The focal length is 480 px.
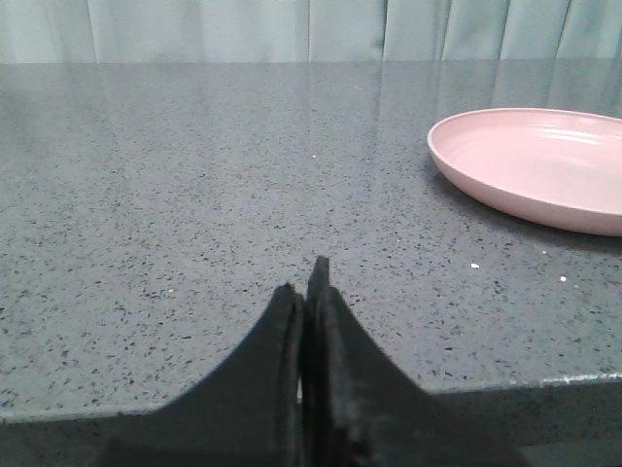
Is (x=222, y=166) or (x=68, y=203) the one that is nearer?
(x=68, y=203)

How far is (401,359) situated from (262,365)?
130 mm

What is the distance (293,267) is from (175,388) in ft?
0.298

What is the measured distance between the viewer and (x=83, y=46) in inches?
28.11

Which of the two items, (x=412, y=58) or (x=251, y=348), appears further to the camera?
(x=412, y=58)

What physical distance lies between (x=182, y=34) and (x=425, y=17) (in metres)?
0.368

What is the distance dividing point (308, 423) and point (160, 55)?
0.727m

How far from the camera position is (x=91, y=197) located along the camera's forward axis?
32.7 cm

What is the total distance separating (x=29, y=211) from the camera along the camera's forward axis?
0.309 m

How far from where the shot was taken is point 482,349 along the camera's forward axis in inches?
7.93

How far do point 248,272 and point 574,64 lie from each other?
703mm

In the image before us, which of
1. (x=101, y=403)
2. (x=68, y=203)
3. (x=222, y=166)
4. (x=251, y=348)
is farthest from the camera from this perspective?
(x=222, y=166)

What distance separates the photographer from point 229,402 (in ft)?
0.221

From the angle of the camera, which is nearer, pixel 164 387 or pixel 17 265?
pixel 164 387

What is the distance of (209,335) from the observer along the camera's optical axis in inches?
8.19

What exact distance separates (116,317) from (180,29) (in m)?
0.598

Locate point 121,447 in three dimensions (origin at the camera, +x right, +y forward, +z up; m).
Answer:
(-0.021, 0.053, -0.026)

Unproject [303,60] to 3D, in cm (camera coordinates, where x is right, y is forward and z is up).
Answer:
(-1.3, 74.8, 23.6)

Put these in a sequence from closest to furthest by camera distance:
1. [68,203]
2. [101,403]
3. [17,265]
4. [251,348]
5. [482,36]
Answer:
[251,348] → [101,403] → [17,265] → [68,203] → [482,36]

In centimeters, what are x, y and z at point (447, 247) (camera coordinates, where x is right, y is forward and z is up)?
(7.7, 27.1, -2.0)

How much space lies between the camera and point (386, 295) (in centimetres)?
23.3

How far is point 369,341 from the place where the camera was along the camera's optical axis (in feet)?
0.298

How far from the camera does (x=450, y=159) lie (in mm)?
367
